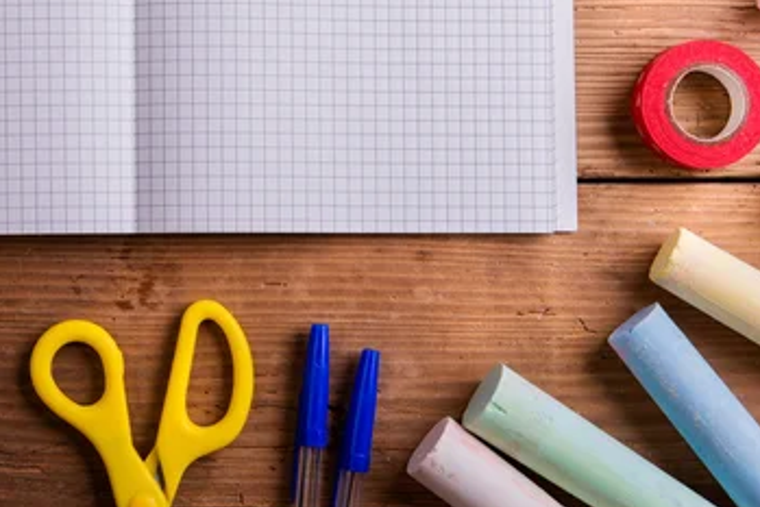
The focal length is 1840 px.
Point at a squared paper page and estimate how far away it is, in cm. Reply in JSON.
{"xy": [356, 85], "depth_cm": 63.6}
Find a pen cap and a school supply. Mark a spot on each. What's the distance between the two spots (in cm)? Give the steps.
Pen cap: pixel (314, 392), depth ≈ 62.7 cm
School supply: pixel (140, 88), depth ≈ 63.6 cm
Gap across the image ≈ 12.0 cm
Depth gap = 63.6 − 62.7 = 0.9 cm
Total distance = √(gap across the image² + depth gap²) = √(12.0² + 0.9²) = 12.0 cm
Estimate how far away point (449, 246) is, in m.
0.641
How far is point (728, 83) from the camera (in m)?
0.631
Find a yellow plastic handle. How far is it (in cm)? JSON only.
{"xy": [175, 412], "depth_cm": 62.9}
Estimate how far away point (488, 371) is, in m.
0.638
